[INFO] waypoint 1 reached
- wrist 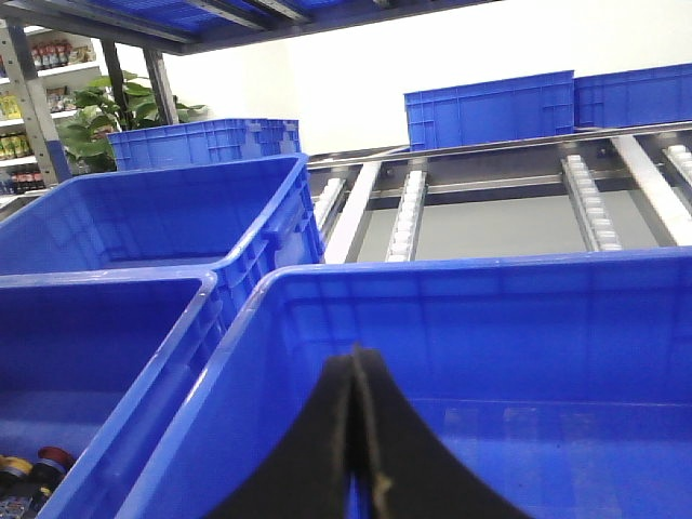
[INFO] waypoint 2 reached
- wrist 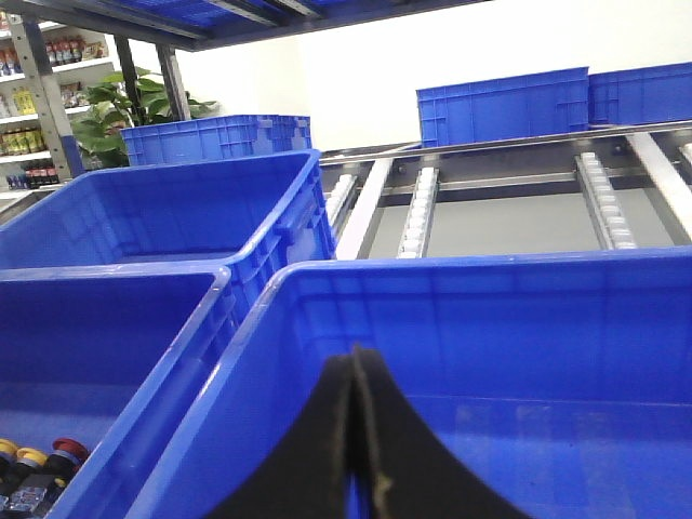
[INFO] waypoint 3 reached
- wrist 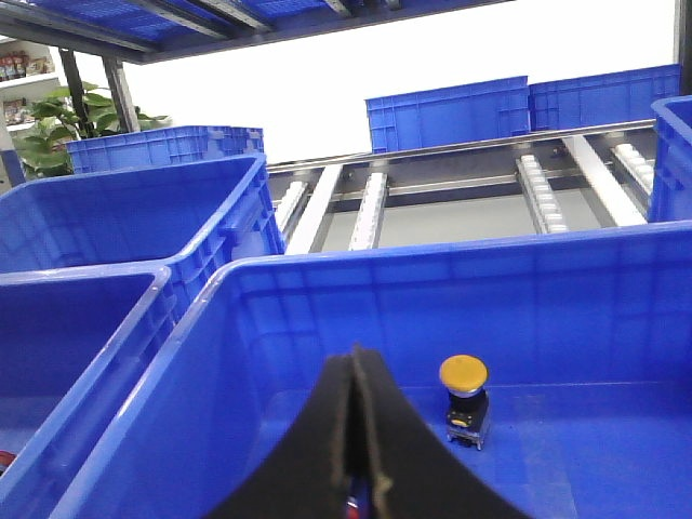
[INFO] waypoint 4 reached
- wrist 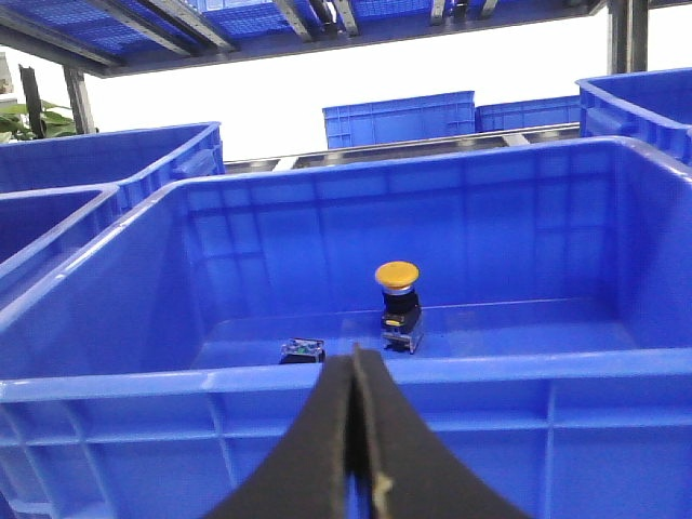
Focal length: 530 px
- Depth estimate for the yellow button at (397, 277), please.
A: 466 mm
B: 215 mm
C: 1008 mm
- A
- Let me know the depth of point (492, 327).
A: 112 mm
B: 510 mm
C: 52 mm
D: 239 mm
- B
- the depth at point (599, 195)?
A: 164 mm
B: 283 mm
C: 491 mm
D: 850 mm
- C
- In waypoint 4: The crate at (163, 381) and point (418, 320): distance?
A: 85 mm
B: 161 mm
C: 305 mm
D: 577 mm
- C
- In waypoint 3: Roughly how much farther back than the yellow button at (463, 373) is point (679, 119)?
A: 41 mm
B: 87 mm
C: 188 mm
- C
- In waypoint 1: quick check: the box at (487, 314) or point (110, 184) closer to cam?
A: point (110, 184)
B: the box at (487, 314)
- B
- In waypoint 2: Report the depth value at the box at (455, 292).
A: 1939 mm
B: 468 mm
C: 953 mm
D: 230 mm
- B
